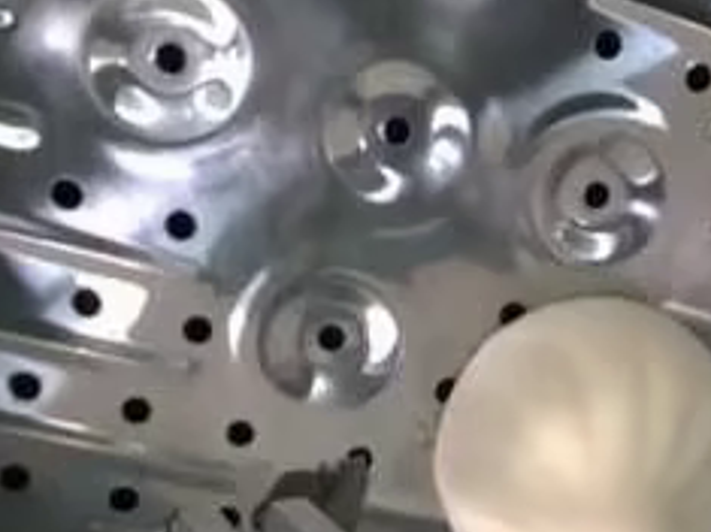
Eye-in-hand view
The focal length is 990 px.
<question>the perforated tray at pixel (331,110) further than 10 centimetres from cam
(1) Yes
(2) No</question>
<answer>(1)</answer>
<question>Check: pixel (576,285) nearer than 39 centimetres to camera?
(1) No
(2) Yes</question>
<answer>(2)</answer>
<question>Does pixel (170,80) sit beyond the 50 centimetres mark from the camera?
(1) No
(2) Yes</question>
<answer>(1)</answer>
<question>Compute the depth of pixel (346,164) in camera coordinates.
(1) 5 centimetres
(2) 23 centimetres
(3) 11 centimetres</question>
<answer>(2)</answer>
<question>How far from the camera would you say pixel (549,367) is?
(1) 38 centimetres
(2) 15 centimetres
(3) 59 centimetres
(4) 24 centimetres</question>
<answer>(4)</answer>
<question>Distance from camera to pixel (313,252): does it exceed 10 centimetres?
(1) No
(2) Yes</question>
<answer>(2)</answer>
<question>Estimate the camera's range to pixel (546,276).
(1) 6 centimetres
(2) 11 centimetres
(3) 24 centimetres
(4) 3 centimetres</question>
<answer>(3)</answer>
